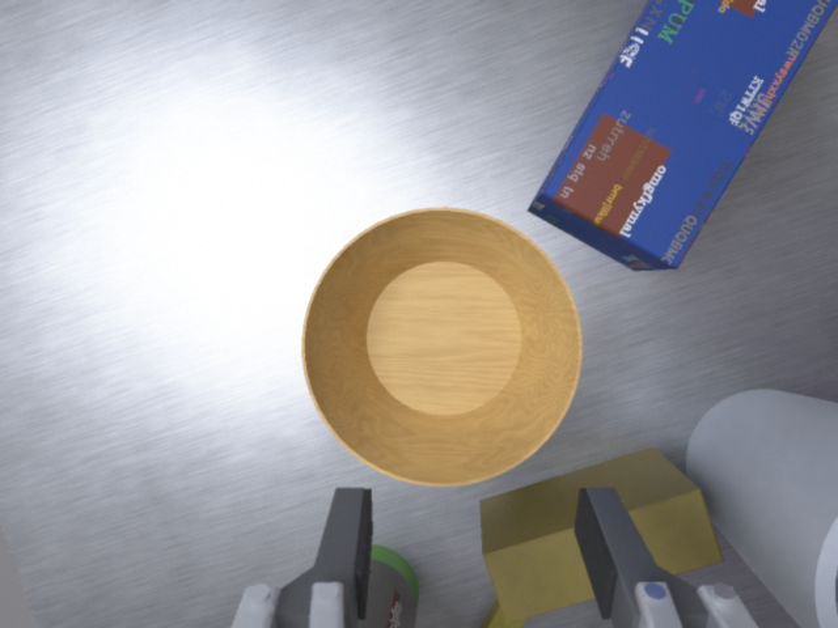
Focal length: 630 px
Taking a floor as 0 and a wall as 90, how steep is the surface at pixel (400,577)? Approximately 90°
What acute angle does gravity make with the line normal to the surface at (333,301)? Approximately 66°
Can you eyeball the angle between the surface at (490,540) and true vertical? Approximately 0°
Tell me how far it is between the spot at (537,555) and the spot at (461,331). Approximately 98 millimetres
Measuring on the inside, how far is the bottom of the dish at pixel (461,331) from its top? Approximately 39 millimetres
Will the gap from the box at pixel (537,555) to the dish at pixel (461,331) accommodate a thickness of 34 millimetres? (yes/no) No
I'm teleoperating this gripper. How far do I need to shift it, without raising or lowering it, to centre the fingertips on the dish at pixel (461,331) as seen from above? Approximately 40 millimetres
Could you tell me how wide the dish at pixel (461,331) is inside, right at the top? Approximately 105 millimetres
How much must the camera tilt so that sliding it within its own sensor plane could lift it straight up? Approximately 85°
